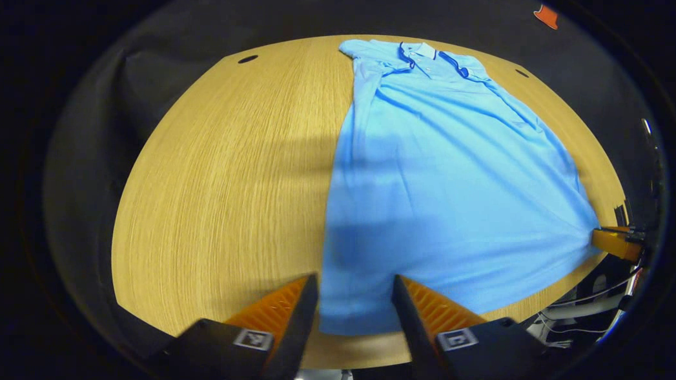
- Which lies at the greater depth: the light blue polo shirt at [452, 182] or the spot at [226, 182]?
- the spot at [226, 182]
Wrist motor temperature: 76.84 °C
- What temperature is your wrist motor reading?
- 76.84 °C
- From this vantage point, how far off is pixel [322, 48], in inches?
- 15.0 in
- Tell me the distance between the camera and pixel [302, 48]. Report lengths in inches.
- 15.6 in
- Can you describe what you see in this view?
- A light blue garment is laid out on a tabletop with a light wood grain, and dark material surrounds the table. Two gripper fingers with orange and black parts reach in from the bottom edge. Another orange and black device with some cables is visible at the right side.
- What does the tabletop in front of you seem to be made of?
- It seems to be made of light wood, or a surface with a wood-grain finish.
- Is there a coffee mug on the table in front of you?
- No, there isn't.
